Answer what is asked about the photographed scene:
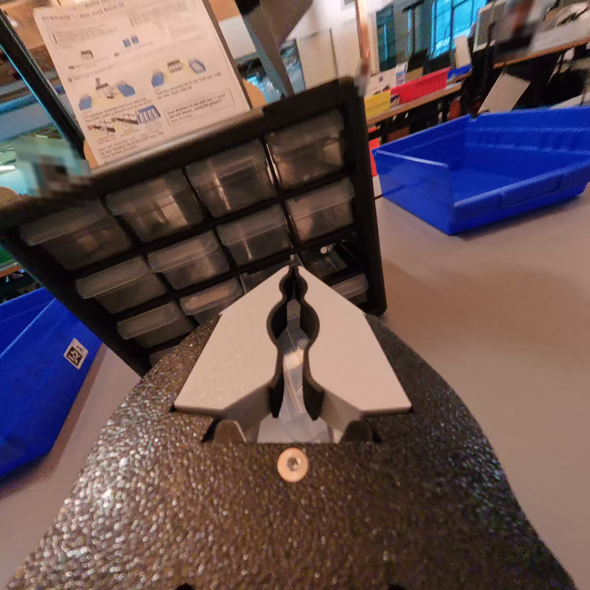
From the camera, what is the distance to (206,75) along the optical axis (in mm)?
453

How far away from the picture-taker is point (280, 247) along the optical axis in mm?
221

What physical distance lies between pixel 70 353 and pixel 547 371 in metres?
0.53

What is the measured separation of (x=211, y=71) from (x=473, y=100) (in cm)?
431.0

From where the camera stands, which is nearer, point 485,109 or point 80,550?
point 80,550

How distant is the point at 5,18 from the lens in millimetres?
557

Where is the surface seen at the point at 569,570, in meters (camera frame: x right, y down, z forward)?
(0.129, 0.130, 0.116)

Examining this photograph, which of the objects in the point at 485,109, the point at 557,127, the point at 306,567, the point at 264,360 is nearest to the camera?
the point at 306,567

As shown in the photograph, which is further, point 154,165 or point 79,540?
point 154,165

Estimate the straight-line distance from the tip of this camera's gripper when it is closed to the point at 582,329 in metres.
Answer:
0.25

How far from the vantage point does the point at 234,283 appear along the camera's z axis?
0.737ft

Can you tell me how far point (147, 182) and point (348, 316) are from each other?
165 mm

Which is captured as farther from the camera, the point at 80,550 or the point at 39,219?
the point at 39,219

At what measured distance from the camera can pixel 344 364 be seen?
0.08 m

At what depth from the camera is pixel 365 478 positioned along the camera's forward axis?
0.05m

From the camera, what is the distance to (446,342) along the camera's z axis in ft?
0.76

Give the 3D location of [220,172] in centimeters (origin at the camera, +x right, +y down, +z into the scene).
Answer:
(-5.2, -8.5, 17.2)

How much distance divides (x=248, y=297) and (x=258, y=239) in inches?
4.58

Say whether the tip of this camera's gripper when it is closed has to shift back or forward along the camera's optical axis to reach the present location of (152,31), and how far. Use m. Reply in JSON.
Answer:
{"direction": "forward", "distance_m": 0.297}

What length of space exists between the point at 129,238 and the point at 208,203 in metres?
0.07

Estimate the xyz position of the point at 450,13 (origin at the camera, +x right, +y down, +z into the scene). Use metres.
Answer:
(3.092, -5.604, 4.936)

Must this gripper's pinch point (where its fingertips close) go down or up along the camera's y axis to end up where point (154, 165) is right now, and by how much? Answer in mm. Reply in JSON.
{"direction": "up", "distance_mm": 70}

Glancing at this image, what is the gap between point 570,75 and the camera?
2.44 m

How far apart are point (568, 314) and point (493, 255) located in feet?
0.37

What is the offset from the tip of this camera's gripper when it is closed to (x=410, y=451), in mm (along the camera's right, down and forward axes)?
(26, 50, -97)

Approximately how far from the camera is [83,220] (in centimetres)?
16.8

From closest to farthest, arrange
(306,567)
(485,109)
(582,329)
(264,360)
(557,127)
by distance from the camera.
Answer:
(306,567) → (264,360) → (582,329) → (557,127) → (485,109)
